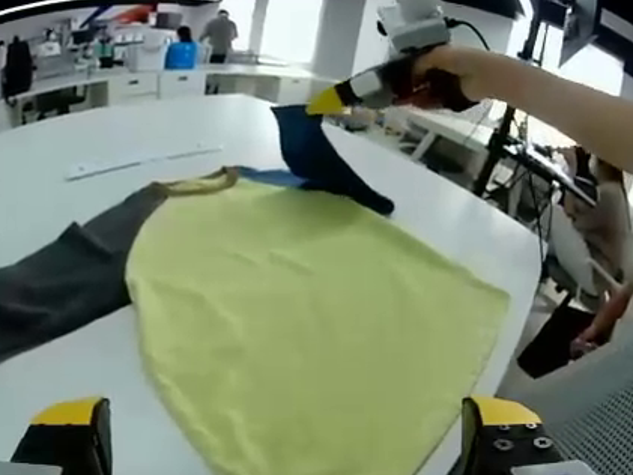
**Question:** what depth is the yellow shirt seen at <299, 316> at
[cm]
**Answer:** 25.9 cm.

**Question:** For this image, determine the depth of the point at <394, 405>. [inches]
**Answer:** 8.1 in.

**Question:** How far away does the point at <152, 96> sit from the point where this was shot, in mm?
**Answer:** 1998 mm.

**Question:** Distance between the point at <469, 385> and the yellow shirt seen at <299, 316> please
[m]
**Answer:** 0.163 m.

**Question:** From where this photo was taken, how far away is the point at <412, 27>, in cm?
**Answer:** 26.3 cm.

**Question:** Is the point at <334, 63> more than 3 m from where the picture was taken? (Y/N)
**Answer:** Y.

